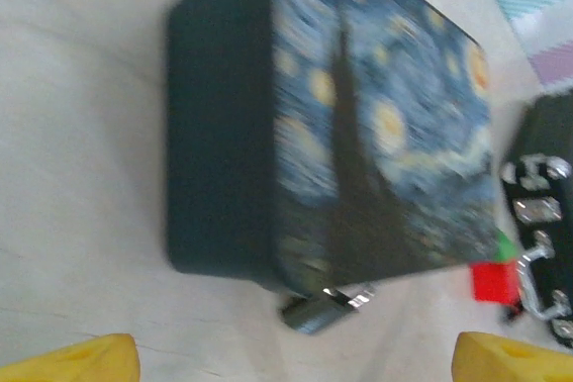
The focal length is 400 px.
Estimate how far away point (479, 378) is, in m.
0.082
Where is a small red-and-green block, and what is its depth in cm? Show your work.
Position in the image: (495, 280)
Opposite edges: (471, 269), (515, 267)
Span in the image = sqrt((515 - 471)^2 + (269 - 267)^2) = 44 px
Real span: about 3.9 cm
Depth = focal length * real span / span in the image = 400 * 3.9 / 44 = 35.5 cm
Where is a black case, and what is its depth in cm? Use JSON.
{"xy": [552, 171], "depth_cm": 40.8}
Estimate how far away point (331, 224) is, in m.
0.128
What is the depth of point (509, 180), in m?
0.441
